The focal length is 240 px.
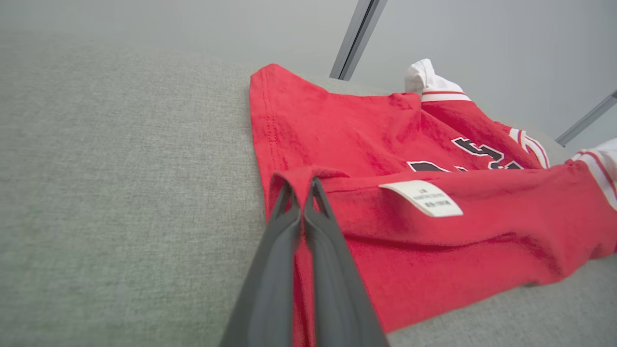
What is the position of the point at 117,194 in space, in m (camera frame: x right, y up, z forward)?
(-0.103, -0.015, 0.125)

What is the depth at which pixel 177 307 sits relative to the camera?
3.92 inches

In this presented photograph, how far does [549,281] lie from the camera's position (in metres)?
0.171

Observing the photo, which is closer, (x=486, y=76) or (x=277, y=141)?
(x=277, y=141)

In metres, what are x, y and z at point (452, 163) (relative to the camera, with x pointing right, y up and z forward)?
(0.145, 0.004, 0.236)

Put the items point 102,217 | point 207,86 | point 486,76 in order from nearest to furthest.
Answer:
point 102,217 < point 207,86 < point 486,76

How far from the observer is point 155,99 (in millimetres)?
188

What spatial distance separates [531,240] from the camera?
175 mm

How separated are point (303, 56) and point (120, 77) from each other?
0.464m

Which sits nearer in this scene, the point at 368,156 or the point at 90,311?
the point at 90,311

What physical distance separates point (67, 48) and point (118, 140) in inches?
6.07

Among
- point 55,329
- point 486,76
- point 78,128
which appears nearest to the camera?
point 55,329

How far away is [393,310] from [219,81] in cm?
23.5

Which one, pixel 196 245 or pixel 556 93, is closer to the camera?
pixel 196 245

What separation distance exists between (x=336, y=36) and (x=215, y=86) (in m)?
0.442

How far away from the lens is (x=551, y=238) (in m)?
0.175

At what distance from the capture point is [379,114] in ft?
0.842

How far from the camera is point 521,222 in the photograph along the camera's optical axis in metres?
0.176

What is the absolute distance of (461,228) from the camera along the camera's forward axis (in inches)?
6.32

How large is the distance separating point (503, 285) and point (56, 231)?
0.842 ft

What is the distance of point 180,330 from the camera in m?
0.095

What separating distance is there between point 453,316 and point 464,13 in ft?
2.328

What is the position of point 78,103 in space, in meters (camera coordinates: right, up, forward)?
(-0.164, 0.045, 0.162)
